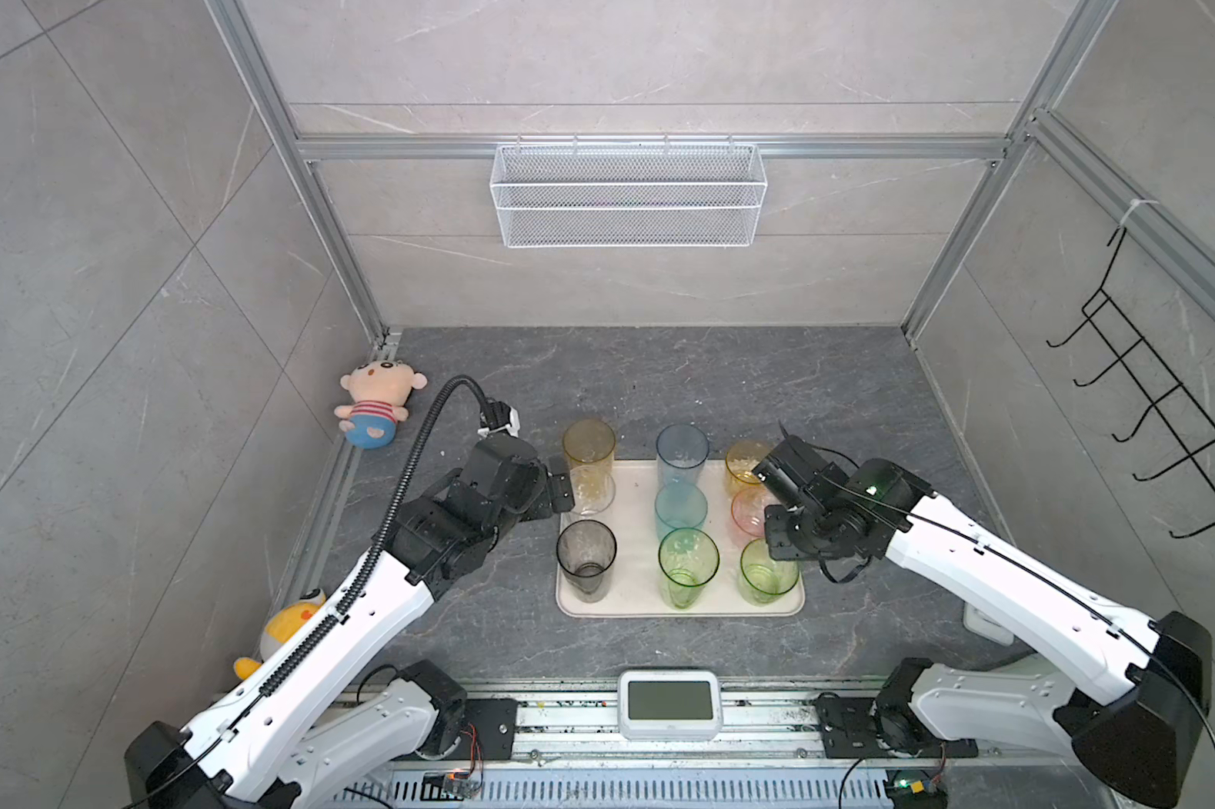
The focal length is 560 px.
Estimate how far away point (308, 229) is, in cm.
102.6
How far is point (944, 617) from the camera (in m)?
0.848
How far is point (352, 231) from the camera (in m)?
1.092
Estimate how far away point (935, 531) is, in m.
0.490
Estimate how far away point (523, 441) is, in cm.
59.3
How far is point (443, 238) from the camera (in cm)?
109.1
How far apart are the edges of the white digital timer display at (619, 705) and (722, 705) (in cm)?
13.5
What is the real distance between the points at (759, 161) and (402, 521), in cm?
74.8
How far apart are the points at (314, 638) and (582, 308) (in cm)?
89.2
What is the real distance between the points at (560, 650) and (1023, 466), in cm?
83.3
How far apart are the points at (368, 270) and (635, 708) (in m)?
0.949
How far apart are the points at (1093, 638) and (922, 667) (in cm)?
28.9
